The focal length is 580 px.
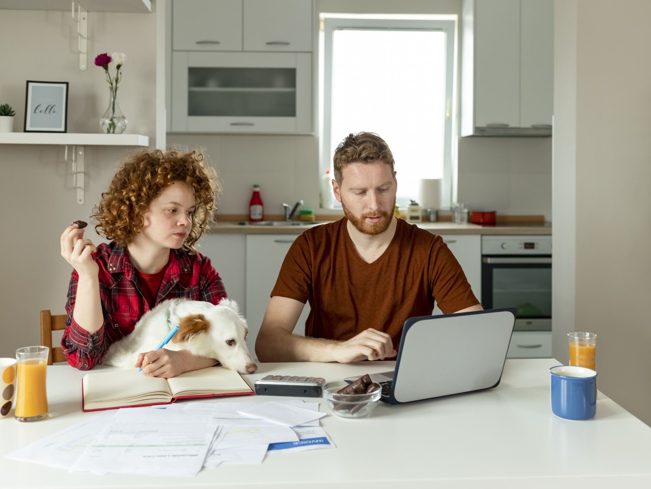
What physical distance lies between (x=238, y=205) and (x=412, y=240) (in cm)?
245

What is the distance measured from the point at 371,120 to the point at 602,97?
215 centimetres

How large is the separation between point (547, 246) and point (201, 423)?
9.41 ft

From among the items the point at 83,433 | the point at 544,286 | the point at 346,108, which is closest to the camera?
the point at 83,433

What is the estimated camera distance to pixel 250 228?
3.40 meters

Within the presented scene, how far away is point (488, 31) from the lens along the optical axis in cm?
362

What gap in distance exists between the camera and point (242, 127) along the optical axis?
3.70 metres

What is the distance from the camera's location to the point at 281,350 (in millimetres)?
1577

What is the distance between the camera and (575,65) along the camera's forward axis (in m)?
2.13

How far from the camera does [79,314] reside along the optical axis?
54.8 inches

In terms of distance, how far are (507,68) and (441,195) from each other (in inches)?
37.6

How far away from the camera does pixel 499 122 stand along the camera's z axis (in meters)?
3.67

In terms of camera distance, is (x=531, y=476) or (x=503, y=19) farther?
(x=503, y=19)

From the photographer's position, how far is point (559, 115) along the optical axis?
88.9 inches

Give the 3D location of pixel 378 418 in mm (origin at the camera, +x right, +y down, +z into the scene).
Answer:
(98, 320, 1078)

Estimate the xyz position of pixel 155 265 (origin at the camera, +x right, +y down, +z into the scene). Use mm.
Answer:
(-470, 57, 1630)

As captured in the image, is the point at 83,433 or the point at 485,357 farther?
the point at 485,357

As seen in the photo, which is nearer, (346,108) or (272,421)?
(272,421)

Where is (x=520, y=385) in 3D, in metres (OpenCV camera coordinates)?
(0.43, 0.31, 1.27)

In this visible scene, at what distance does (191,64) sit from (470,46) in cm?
176

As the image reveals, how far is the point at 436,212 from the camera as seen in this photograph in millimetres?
4046

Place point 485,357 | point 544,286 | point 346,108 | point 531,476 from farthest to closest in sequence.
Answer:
point 346,108 → point 544,286 → point 485,357 → point 531,476

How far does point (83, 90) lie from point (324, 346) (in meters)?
1.45
